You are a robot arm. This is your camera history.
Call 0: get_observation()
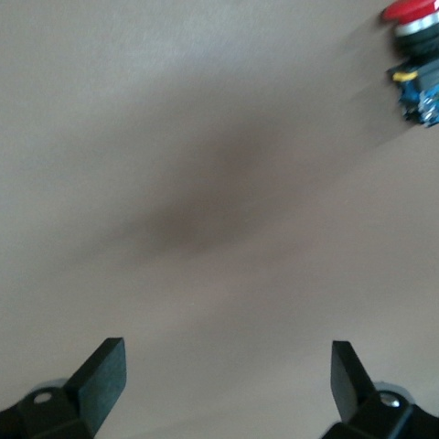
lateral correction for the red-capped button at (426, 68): right
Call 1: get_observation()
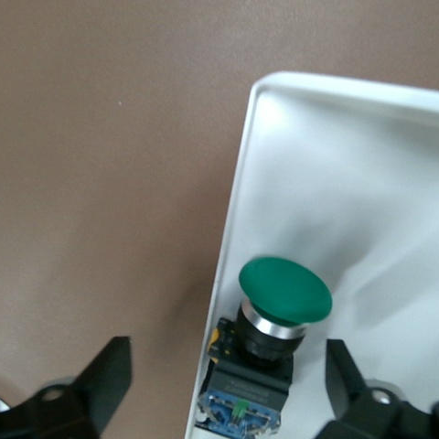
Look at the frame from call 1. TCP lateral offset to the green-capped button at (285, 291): 3 centimetres to the right
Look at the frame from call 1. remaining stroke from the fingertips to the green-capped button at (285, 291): 4 centimetres
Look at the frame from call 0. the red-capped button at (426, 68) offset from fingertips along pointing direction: 7 centimetres
